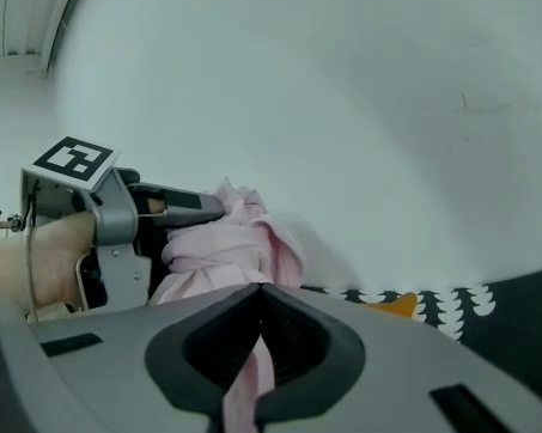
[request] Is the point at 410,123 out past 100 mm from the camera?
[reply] yes
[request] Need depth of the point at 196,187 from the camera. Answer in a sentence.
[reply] The image puts the point at 196,187 at a depth of 393 mm.
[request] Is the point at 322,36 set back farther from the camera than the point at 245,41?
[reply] no
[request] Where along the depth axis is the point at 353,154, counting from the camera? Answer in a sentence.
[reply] The point at 353,154 is at a depth of 239 mm.
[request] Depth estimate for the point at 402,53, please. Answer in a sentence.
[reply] The depth of the point at 402,53 is 153 mm.
